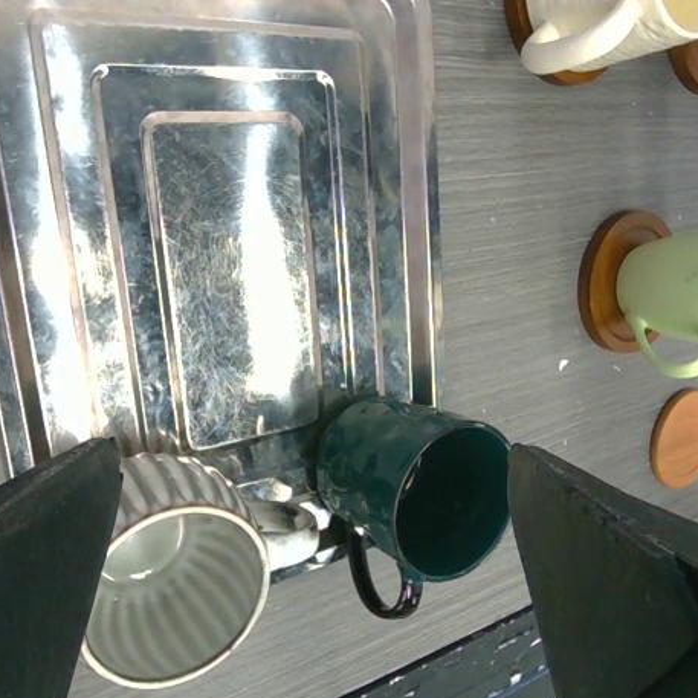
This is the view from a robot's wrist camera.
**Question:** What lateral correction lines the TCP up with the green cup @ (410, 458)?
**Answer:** 47 millimetres to the right, more or less.

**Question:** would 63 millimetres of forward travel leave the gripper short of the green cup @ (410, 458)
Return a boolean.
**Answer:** true

